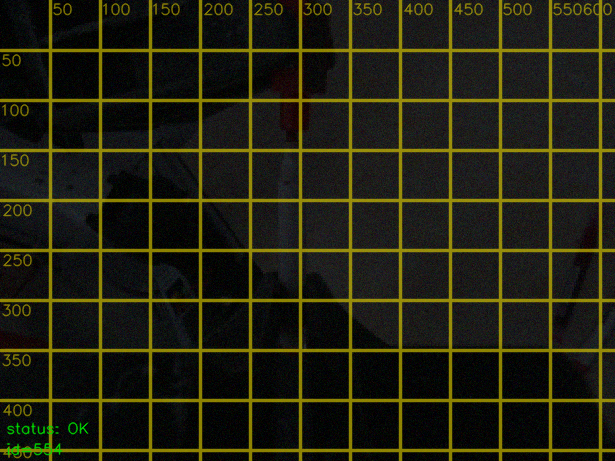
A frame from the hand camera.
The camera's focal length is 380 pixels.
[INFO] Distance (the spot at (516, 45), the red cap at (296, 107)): 41 cm
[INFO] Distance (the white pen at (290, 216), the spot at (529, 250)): 27 cm
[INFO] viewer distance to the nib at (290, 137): 11 cm
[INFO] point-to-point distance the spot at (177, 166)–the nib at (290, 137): 57 cm
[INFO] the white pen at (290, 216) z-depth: 12 cm
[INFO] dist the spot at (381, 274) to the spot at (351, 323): 27 cm
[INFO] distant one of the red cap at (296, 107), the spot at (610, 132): The spot at (610, 132)
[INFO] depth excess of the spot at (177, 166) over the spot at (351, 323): 53 cm
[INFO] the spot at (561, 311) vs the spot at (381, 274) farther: The spot at (381, 274)
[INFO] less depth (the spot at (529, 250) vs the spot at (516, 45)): The spot at (529, 250)
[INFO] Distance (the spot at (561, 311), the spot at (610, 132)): 17 cm
